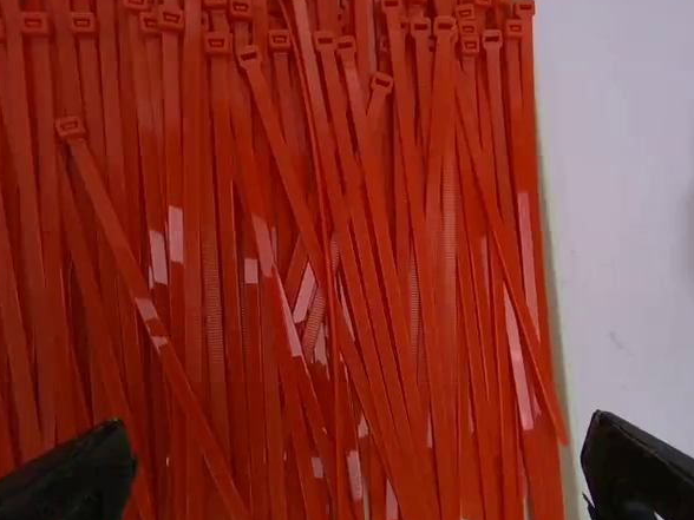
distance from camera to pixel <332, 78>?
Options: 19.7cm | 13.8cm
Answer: 19.7cm
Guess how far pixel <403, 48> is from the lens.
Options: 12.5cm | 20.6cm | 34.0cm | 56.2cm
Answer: 20.6cm
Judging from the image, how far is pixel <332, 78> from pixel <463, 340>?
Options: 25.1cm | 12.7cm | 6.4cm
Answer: 12.7cm
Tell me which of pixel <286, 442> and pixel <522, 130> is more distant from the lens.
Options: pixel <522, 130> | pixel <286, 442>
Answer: pixel <522, 130>
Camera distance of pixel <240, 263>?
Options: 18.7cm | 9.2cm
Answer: 18.7cm
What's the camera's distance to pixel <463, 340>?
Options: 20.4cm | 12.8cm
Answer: 20.4cm
